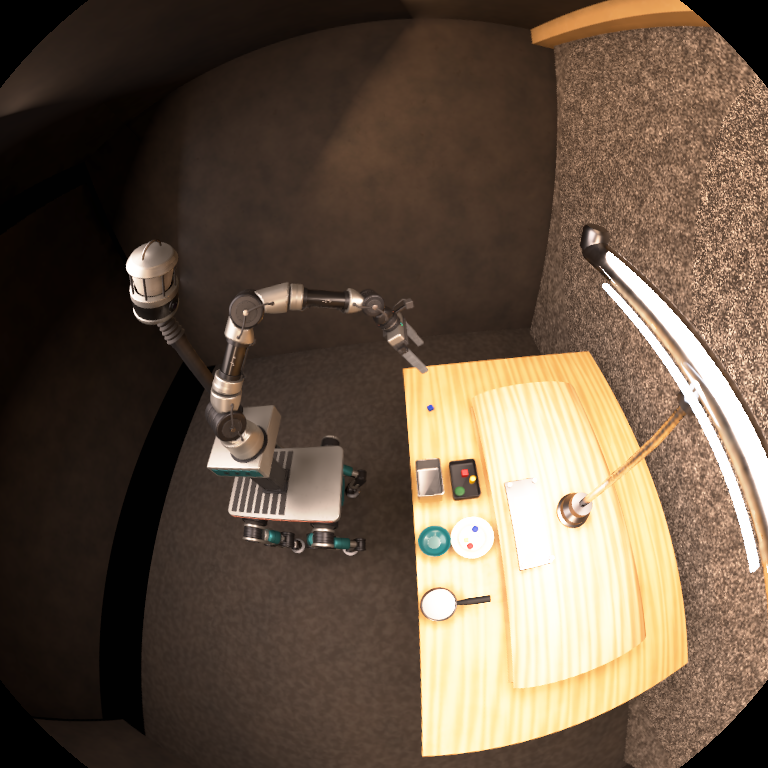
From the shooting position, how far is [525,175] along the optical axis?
1.521m

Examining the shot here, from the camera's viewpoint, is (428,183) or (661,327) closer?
(661,327)

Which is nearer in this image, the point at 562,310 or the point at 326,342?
the point at 562,310

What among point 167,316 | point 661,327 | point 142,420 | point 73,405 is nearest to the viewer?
point 661,327

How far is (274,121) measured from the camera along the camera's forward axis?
123.7cm

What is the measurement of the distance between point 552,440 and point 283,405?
2.053m

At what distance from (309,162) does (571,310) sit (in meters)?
2.054

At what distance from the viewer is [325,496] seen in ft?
3.757

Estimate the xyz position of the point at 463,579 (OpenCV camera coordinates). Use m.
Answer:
(0.260, 0.640, 0.784)

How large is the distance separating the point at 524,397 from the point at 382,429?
1.202m

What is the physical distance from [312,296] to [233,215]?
5.523 feet

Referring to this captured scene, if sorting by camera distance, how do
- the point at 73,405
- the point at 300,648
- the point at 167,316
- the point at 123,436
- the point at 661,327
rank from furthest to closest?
1. the point at 123,436
2. the point at 73,405
3. the point at 300,648
4. the point at 167,316
5. the point at 661,327

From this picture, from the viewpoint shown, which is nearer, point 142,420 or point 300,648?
point 300,648

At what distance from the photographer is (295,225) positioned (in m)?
1.844

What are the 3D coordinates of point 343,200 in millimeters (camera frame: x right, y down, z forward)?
(-279, -1263, 1726)

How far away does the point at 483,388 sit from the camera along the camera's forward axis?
1284 millimetres

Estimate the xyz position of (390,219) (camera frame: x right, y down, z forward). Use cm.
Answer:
(4.6, -116.5, 184.6)

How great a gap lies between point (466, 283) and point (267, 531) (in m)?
2.231

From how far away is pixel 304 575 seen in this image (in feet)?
4.783

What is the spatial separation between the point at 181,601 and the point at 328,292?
226.3 centimetres

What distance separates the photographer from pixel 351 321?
2541mm

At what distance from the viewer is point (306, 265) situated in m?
2.104

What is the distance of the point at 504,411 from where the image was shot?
105.4cm
